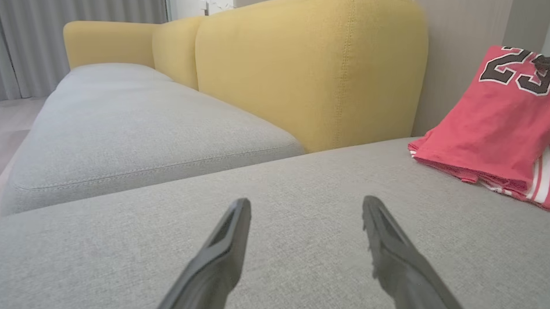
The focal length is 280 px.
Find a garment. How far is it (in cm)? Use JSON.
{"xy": [502, 140], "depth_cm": 36.0}
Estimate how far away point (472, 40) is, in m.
0.665
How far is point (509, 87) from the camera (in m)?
0.354
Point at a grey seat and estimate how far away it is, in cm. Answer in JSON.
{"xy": [130, 132], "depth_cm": 56.4}
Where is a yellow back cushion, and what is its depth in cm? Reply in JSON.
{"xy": [311, 57], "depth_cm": 66.7}
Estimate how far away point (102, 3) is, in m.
2.833
